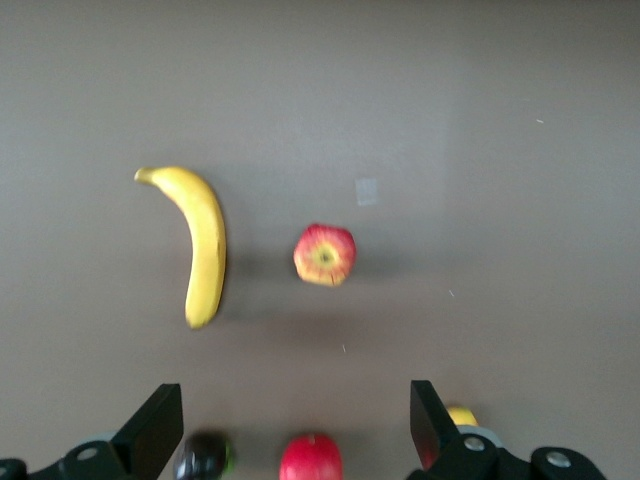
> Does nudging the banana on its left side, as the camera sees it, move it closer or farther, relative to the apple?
closer
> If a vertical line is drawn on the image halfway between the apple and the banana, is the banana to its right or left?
left
